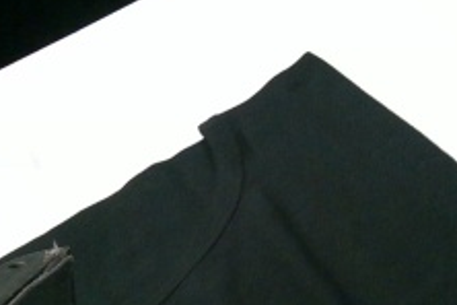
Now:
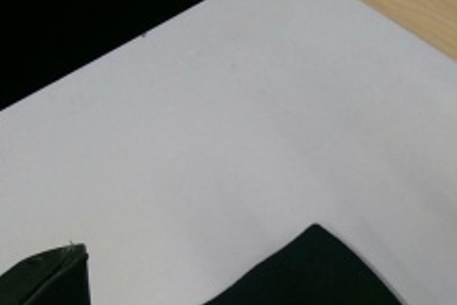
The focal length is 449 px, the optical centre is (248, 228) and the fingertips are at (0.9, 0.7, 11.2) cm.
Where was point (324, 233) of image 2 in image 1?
[318, 61]
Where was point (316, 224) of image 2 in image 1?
[309, 52]
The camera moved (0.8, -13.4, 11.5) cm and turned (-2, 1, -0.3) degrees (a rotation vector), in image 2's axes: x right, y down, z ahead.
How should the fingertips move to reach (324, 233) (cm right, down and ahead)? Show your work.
In image 1: (318, 61)
Lens distortion: small
With the camera's turn undone = (318, 61) rotated by (2, -1, 0.3) degrees = (312, 44)
Disparity in y = 44 - 233 = -189 px
Pixels from centre = 44 - 228 = -184 px
Depth = (focal length · move down - pixels from centre · move ahead) / disparity = (449 · (-13.4) - (-184) · 11.5) / (-189) = (-6016.6 - (-2116)) / (-189) = -3900.6 / (-189) = 20.6 cm
Right of the camera = (x - centre x) · depth / focal length = (324 - 248) · 20.6 / 449 = 3.5 cm
Down from the camera = (y - centre y) · depth / focal length = (233 - 228) · 20.6 / 449 = 0.2 cm
Offset = (right, down, depth) - fingertips = (3.5, 0.2, 20.6) - (0.9, 0.7, 11.2) = (2.6, -0.5, 9.4) cm
Would the fingertips close on that exact spot? no
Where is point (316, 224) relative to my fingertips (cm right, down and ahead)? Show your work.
In image 1: (309, 52)
Lens distortion: small
With the camera's turn undone = (309, 52) rotated by (2, -1, 0.3) degrees = (303, 34)
Disparity in y = 34 - 224 = -190 px
Pixels from centre = 34 - 228 = -194 px
Depth = (focal length · move down - pixels from centre · move ahead) / disparity = (449 · (-13.4) - (-194) · 11.5) / (-190) = (-6016.6 - (-2231)) / (-190) = -3785.6 / (-190) = 19.9 cm
Right of the camera = (x - centre x) · depth / focal length = (316 - 248) · 19.9 / 449 = 3.0 cm
Down from the camera = (y - centre y) · depth / focal length = (224 - 228) · 19.9 / 449 = -0.2 cm
Offset = (right, down, depth) - fingertips = (3.0, -0.2, 19.9) - (0.9, 0.7, 11.2) = (2.1, -0.9, 8.7) cm
Would the fingertips close on that exact spot? no
